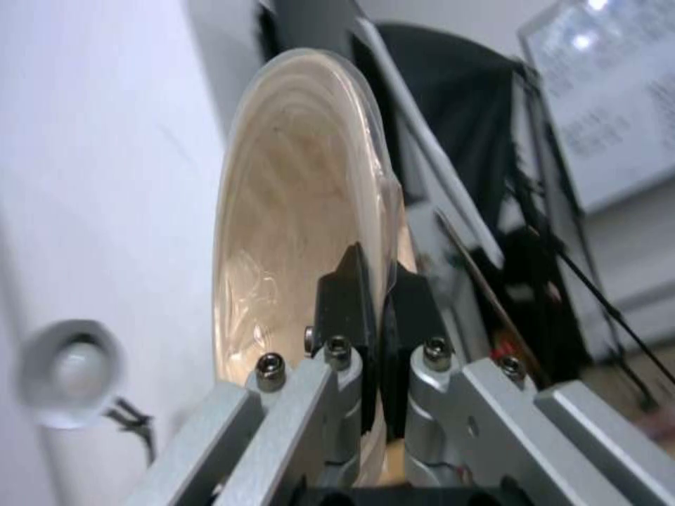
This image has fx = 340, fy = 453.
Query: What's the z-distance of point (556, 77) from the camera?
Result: ~1858 mm
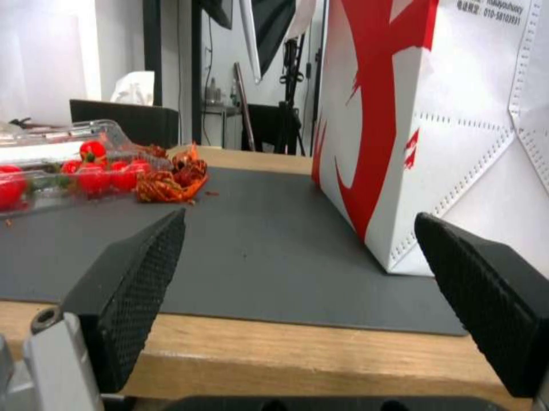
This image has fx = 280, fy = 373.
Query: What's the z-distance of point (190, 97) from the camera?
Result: ~1330 mm
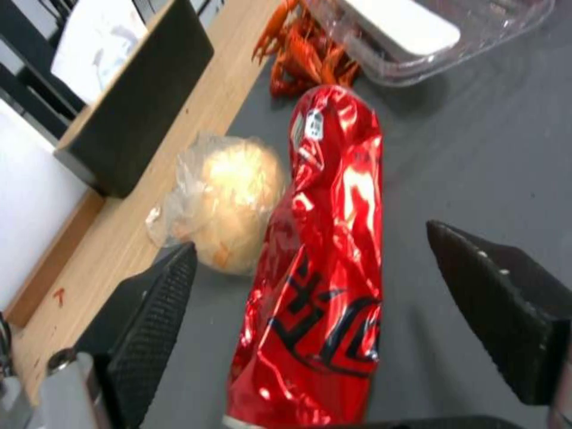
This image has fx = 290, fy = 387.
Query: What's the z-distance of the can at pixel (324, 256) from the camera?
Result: ~118 mm
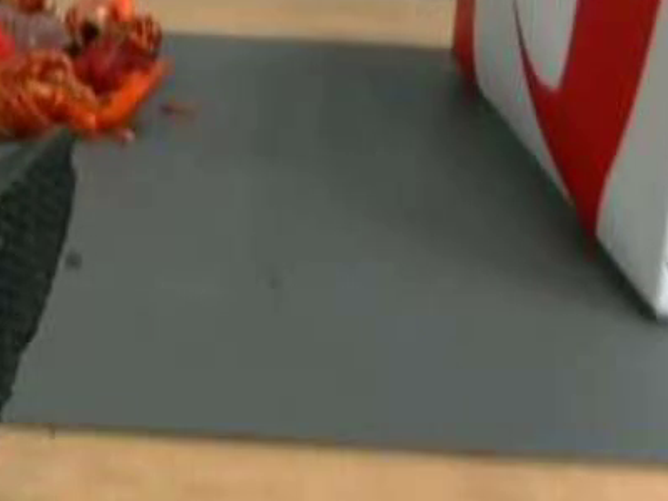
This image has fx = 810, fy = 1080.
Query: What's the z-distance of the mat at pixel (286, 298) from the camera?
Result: ~246 mm
